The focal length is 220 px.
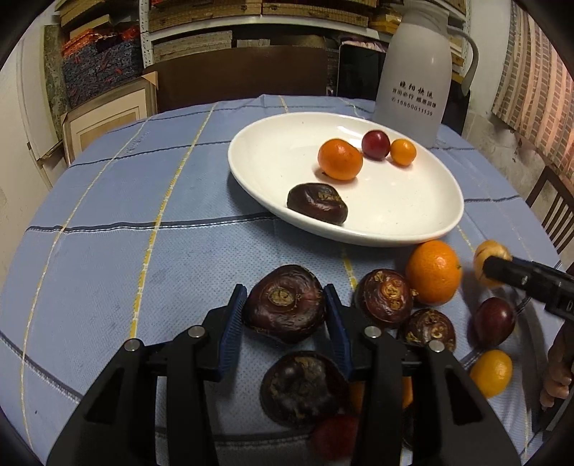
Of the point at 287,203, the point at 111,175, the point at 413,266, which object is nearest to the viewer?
the point at 413,266

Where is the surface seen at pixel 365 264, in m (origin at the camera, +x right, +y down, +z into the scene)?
(0.062, 0.022, 0.159)

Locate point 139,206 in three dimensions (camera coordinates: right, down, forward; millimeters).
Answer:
(-153, -32, 197)

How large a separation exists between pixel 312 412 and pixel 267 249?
0.383 ft

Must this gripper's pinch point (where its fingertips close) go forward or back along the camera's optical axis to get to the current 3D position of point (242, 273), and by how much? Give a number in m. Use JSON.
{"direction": "forward", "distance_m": 0.022}

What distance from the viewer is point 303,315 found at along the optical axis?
9.8 cm

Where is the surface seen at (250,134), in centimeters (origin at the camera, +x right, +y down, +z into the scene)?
(-3.9, -11.8, 23.5)

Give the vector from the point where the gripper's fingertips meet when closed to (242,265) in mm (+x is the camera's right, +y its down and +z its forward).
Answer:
(-30, -14, 26)

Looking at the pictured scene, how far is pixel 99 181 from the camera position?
0.232m

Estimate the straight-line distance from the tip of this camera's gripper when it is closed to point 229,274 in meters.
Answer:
0.044

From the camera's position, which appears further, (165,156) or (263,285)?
(165,156)

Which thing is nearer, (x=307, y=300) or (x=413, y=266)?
(x=307, y=300)

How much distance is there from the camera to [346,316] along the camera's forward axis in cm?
8.9

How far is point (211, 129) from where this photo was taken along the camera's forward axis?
32.8 cm

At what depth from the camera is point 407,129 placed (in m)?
0.315

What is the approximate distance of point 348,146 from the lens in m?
0.196

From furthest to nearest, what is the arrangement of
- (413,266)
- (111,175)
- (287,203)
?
1. (111,175)
2. (287,203)
3. (413,266)

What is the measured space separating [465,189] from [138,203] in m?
0.441

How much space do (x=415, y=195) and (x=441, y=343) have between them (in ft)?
0.637

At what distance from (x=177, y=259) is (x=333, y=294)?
11.9 cm

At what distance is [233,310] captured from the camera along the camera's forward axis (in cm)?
9.6

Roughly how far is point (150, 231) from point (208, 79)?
0.971 meters

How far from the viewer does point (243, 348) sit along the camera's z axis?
117mm

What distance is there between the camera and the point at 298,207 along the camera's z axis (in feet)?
0.520

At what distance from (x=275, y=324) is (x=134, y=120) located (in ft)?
3.752

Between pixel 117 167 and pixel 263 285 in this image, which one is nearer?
pixel 263 285

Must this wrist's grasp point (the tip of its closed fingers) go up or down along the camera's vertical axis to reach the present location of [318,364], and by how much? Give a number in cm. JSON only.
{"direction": "down", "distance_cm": 2.7}
